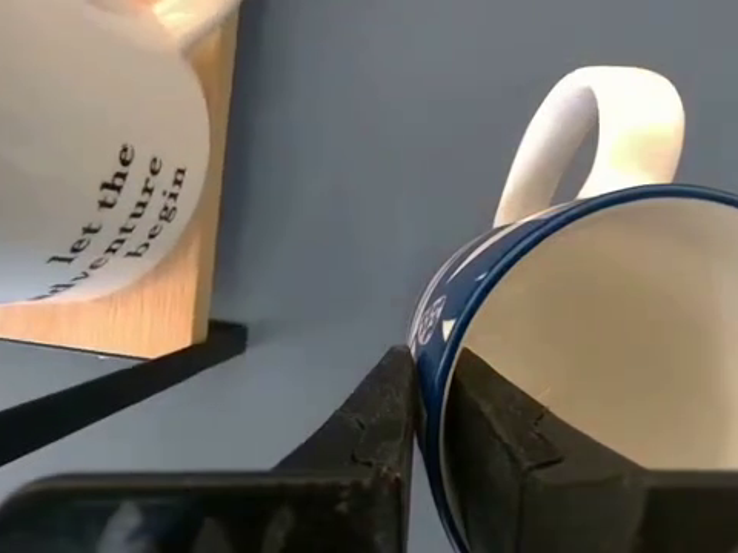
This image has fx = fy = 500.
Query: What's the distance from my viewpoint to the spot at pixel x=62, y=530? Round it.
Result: 4 centimeters.
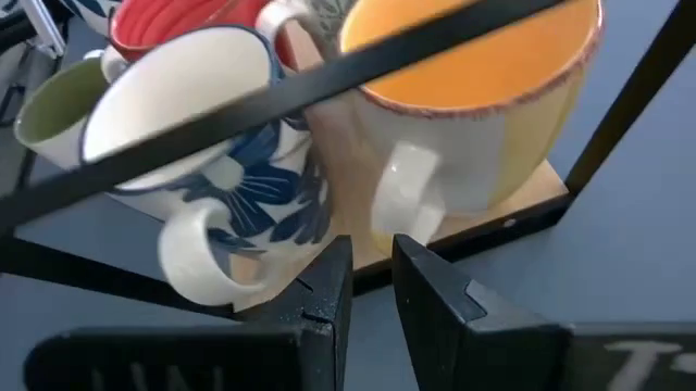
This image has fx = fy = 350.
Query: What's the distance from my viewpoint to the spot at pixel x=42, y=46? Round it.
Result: 58 centimeters.
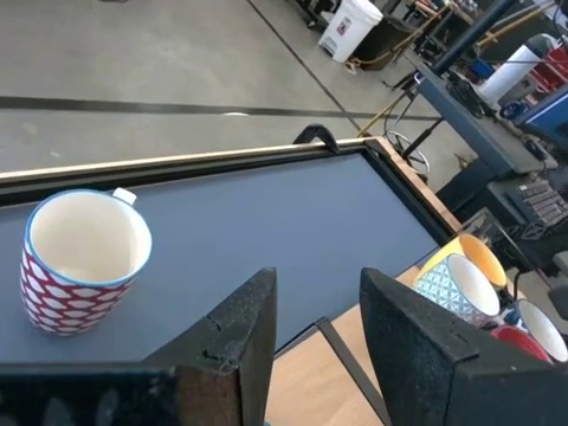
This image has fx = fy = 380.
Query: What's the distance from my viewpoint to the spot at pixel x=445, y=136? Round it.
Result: 354 centimeters.
